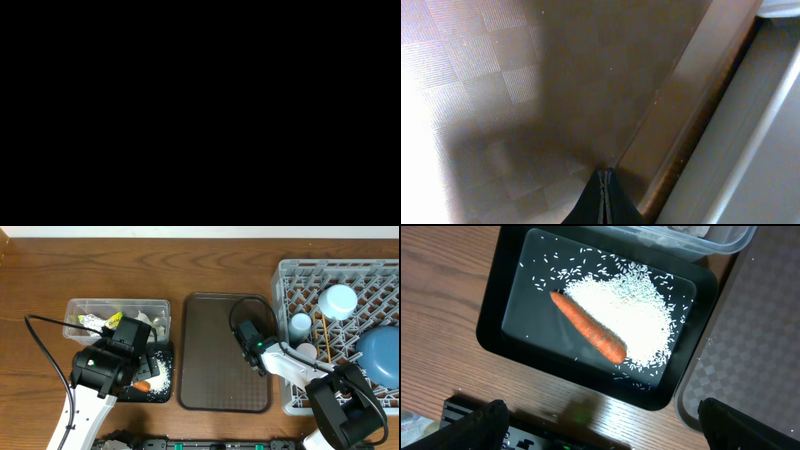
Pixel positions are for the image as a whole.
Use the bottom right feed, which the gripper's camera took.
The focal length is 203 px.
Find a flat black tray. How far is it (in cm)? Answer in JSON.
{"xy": [513, 319], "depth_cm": 30.0}
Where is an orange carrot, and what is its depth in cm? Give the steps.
Position in the image: (590, 328)
Edges: (552, 292), (623, 360)
Size in pixels = sqrt((623 - 552)**2 + (360 - 292)**2) = 98 px
Actual size ~ 13.5 cm
Depth = focal length * actual size / size in pixels = 203 * 13.5 / 98 = 28.0 cm
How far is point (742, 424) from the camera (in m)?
0.069
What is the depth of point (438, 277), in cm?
30.3
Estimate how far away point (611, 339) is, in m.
0.273
